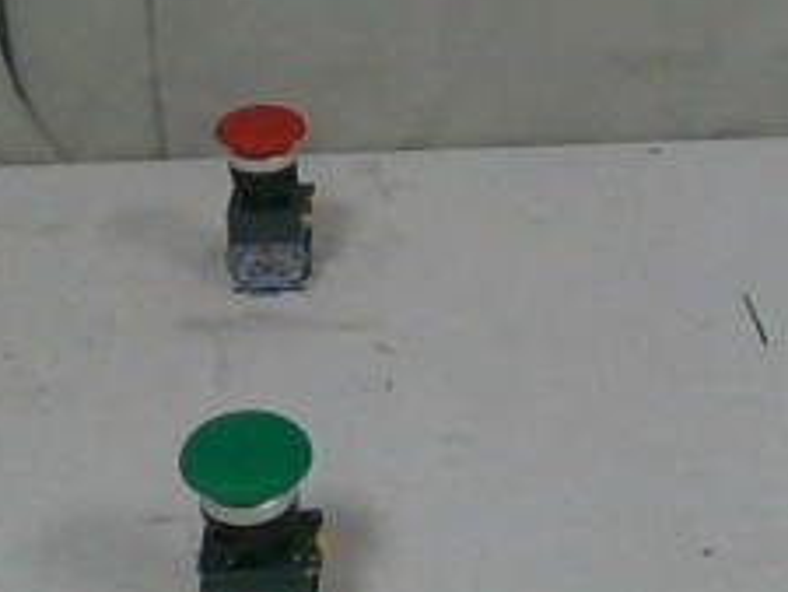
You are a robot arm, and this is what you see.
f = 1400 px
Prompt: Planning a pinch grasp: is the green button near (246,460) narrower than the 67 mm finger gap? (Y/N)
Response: Y

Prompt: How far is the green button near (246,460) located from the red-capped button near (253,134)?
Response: The distance is about 212 mm.

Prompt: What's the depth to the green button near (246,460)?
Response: Maybe 395 mm.

